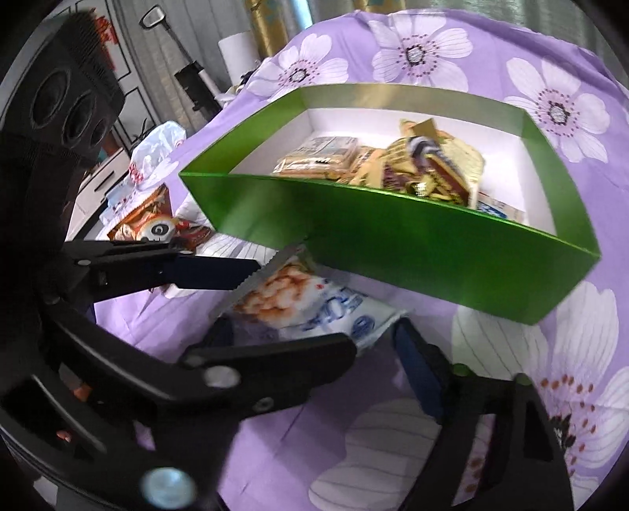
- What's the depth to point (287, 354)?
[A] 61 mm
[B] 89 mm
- A
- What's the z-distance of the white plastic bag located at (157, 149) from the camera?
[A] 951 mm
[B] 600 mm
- B
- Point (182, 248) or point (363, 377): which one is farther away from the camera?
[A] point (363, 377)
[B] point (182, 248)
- B
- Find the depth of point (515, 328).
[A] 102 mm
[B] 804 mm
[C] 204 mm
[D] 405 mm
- A
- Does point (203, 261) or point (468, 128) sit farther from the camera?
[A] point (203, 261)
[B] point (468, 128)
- B
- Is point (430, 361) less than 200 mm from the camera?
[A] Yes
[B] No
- A
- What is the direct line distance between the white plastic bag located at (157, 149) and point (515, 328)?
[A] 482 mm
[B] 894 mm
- B
